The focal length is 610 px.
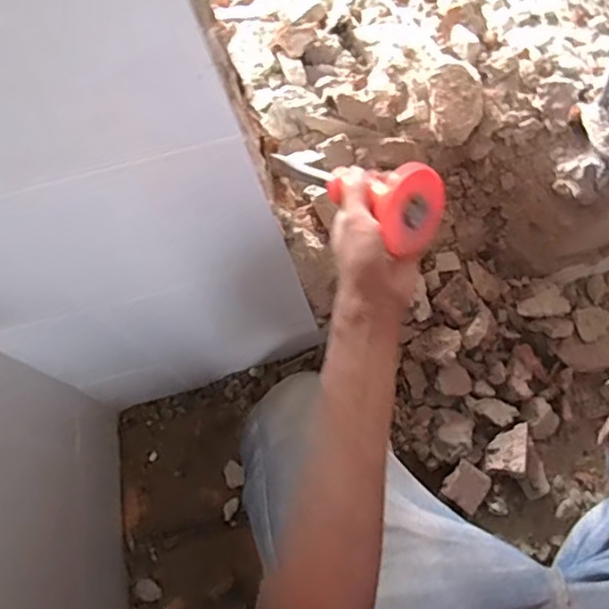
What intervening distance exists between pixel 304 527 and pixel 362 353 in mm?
128

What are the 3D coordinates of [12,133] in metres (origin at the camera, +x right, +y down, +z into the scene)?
(-0.197, -0.120, 0.439)

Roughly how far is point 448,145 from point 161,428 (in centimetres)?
55.7

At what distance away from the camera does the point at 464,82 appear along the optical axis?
701mm

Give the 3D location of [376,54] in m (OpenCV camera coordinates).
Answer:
(0.101, -0.342, 0.805)

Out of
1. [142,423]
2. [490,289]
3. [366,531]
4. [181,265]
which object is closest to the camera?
[366,531]

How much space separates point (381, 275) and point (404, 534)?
0.899 feet

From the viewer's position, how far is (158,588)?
82.9 cm

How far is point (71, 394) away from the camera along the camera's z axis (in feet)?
2.62

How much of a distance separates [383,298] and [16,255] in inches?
12.17

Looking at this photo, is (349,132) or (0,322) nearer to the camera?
(0,322)

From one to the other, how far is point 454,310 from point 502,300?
0.09m

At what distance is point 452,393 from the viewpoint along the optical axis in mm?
807

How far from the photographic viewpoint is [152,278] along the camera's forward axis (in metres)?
0.62

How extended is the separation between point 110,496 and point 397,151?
58.5 cm

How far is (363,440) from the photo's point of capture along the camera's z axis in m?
0.46

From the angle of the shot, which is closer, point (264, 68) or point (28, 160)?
point (28, 160)

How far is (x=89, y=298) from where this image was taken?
0.62 meters

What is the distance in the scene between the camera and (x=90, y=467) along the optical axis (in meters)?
0.83

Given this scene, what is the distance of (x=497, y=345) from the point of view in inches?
32.48

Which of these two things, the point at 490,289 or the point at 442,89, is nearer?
the point at 442,89

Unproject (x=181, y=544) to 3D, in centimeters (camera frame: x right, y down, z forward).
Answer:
(-15.2, 30.7, 85.2)

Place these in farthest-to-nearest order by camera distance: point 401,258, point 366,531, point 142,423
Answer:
point 142,423 → point 401,258 → point 366,531
